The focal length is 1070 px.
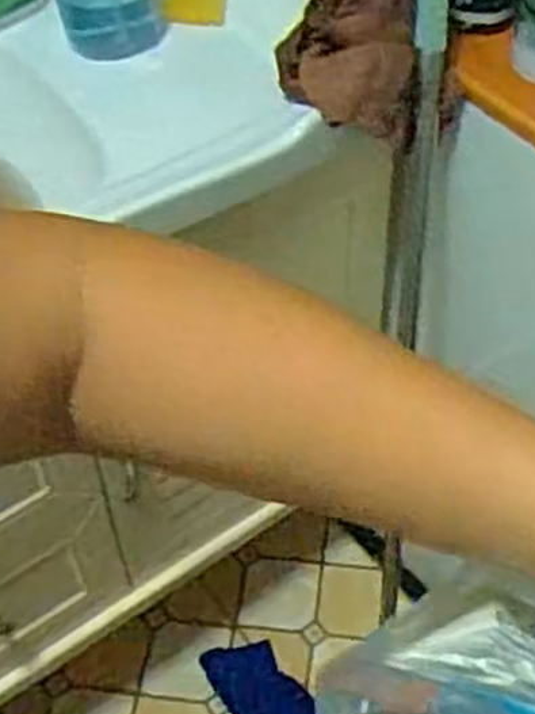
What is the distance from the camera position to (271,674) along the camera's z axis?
1397 mm

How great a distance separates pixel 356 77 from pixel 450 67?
79 mm

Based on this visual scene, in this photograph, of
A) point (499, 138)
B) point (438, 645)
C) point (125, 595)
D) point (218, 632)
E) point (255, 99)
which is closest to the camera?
point (438, 645)

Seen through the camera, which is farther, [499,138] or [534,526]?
[499,138]

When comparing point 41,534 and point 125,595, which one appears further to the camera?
point 125,595

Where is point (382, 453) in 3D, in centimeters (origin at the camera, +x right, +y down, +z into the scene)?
(3.6, 3.0, 33.1)

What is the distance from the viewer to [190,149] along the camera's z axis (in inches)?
38.68

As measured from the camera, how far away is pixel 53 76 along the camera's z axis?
1028mm

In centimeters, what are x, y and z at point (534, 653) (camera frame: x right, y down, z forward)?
(9.5, 10.5, 37.0)

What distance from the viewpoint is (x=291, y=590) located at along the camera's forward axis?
1.446 metres

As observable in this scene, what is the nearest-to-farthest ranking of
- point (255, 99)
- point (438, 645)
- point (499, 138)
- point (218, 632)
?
1. point (438, 645)
2. point (499, 138)
3. point (255, 99)
4. point (218, 632)

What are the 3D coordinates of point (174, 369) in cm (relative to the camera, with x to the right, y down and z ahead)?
(-2.9, 0.4, 34.1)

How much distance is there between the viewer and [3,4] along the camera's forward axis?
101.0cm

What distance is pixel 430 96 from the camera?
0.890m

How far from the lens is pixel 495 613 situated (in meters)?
0.377

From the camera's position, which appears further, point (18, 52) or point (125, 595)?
point (125, 595)

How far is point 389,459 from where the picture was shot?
0.331 metres

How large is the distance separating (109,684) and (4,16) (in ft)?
2.757

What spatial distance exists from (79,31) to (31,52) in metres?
0.049

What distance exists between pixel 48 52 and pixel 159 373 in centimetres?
75.7

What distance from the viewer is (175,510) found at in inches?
46.07

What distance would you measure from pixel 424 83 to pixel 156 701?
0.886m

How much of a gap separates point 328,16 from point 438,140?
0.149 meters
